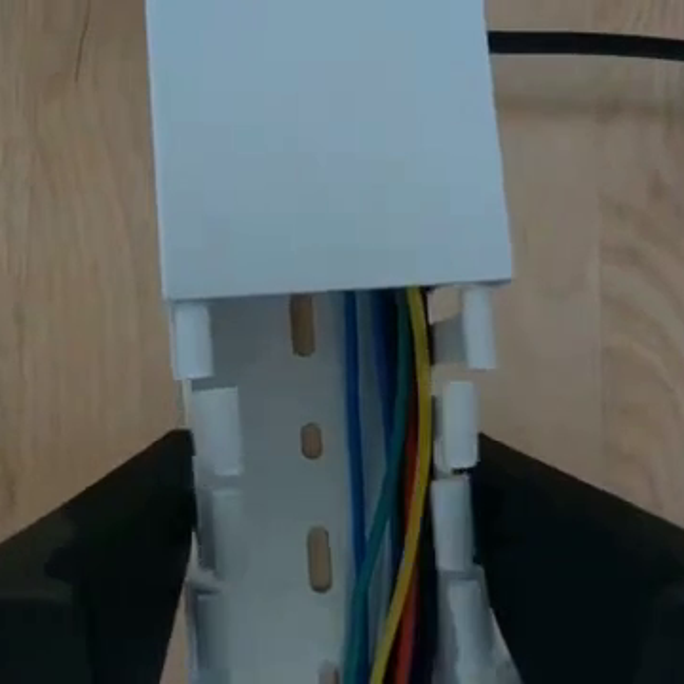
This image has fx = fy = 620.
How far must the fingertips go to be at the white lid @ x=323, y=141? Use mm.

Around 54 mm

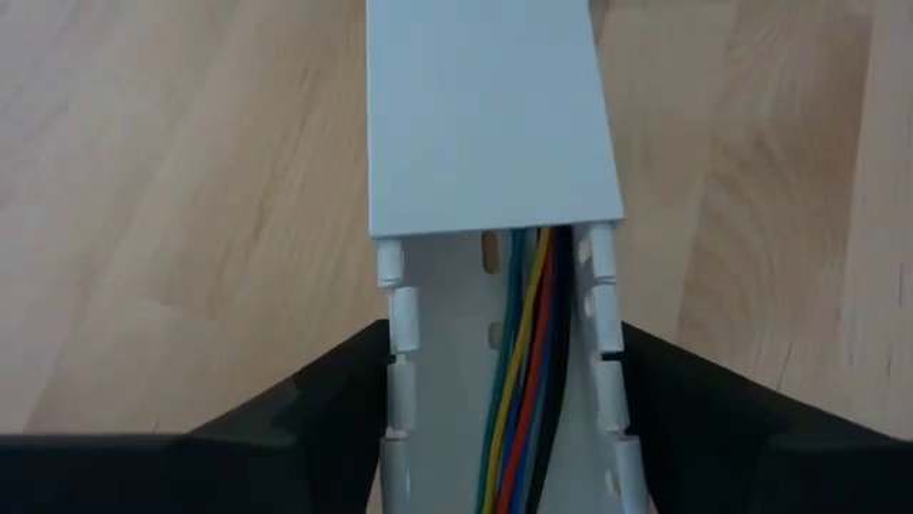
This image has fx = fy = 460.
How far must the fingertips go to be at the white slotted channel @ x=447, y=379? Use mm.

Around 17 mm

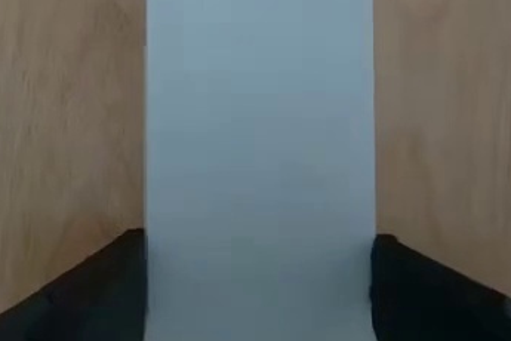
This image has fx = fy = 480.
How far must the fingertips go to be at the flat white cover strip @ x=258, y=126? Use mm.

Around 29 mm

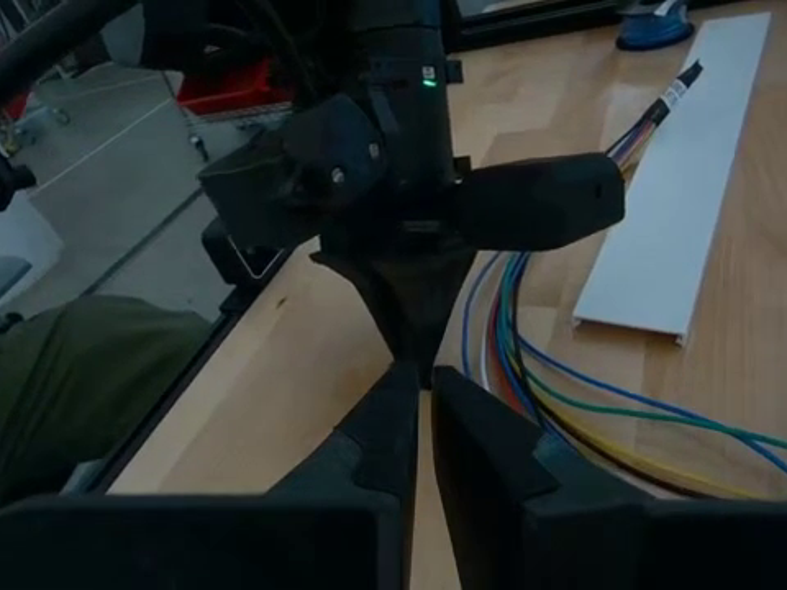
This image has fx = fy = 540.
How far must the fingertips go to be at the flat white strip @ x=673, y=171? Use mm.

Around 301 mm

